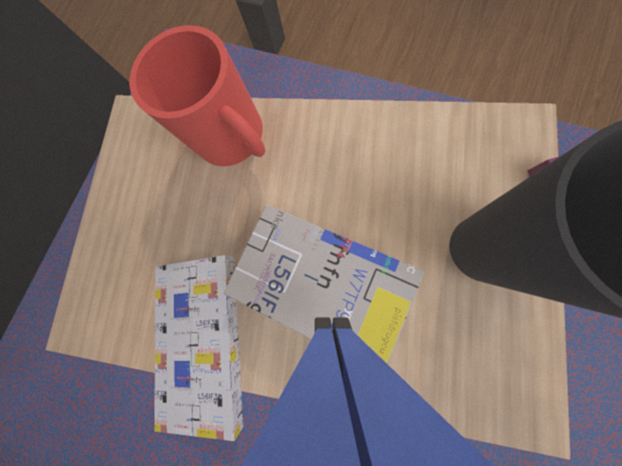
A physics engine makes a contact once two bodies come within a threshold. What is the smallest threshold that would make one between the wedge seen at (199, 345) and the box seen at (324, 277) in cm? 0.6
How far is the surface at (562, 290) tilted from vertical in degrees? 6
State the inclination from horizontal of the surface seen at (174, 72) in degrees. 90
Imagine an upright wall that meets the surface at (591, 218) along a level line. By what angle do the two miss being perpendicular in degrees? 84
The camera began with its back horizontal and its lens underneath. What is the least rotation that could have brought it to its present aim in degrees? 12
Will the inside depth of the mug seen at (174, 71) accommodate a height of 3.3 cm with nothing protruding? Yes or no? Yes.
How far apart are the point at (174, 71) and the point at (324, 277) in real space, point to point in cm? 20.5
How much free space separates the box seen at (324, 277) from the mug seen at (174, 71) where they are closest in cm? 4.3
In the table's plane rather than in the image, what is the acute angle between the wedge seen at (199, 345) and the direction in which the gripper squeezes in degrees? 84
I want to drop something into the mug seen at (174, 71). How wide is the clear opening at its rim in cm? 6.4
